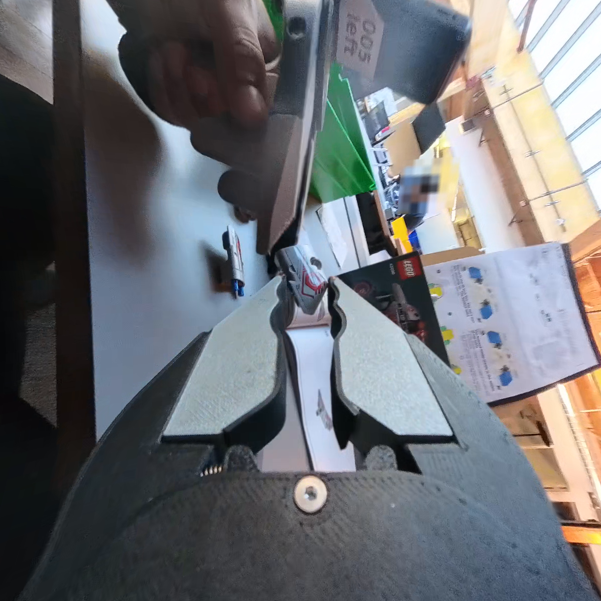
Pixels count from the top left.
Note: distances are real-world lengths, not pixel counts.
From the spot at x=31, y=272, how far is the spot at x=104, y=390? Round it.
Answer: Going straight from the spot at x=31, y=272 to the spot at x=104, y=390 covers 12 centimetres.
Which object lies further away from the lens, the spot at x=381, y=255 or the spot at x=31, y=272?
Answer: Of the spot at x=381, y=255 and the spot at x=31, y=272, the more remote from the camera is the spot at x=381, y=255.
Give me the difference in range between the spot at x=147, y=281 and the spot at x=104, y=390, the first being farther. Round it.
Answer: The depth of the spot at x=147, y=281 exceeds that of the spot at x=104, y=390 by 3 centimetres.
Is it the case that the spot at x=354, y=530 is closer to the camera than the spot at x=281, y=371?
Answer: yes
